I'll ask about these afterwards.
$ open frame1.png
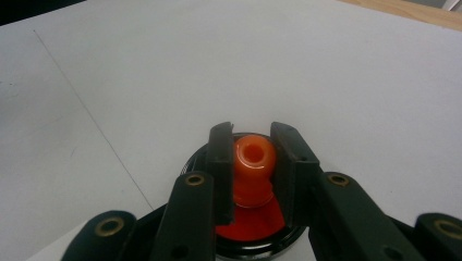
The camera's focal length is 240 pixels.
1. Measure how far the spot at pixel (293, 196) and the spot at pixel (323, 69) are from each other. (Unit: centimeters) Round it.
about 15 centimetres
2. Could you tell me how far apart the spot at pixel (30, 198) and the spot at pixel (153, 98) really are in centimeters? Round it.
about 10 centimetres
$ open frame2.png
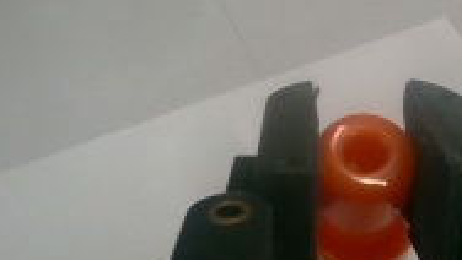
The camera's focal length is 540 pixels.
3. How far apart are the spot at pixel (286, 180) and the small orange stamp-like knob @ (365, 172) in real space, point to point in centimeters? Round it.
about 2 centimetres
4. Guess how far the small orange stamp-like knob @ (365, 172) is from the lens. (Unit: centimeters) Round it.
about 8 centimetres
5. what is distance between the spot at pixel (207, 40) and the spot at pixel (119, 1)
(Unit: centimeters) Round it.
about 4 centimetres
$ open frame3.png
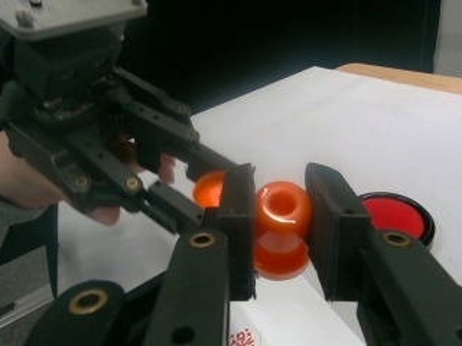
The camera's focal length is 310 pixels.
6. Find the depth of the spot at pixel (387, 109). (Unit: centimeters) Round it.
about 39 centimetres
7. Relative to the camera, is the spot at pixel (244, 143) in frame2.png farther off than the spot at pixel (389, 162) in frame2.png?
yes
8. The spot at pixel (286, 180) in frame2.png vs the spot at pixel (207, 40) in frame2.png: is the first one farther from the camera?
no
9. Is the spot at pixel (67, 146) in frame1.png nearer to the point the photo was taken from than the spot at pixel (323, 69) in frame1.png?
yes
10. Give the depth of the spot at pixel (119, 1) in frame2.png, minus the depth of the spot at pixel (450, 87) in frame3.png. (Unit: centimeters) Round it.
-25 centimetres
